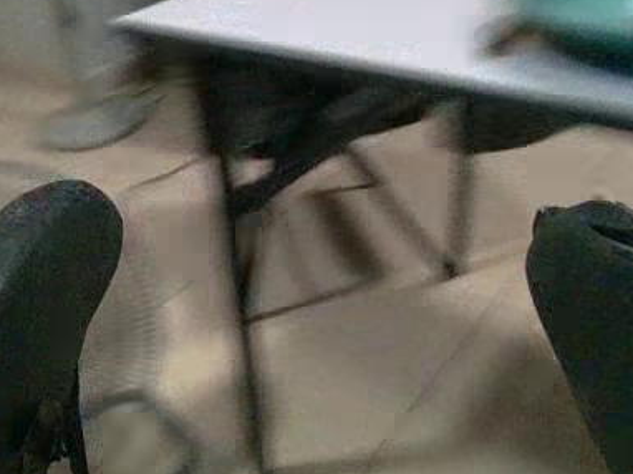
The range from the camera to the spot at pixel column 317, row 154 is 34 in.
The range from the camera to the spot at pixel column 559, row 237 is 4 in.
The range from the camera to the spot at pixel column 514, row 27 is 19 in.
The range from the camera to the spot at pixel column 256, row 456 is 37 in.
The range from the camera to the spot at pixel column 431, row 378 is 42 in.
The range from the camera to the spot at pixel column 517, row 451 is 38 in.
